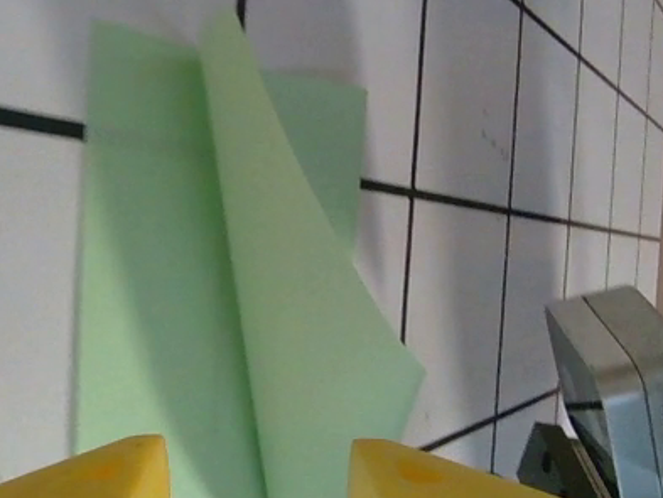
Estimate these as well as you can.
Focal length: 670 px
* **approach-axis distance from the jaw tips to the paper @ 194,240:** 7.7 cm
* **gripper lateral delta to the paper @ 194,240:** 1.5 cm left
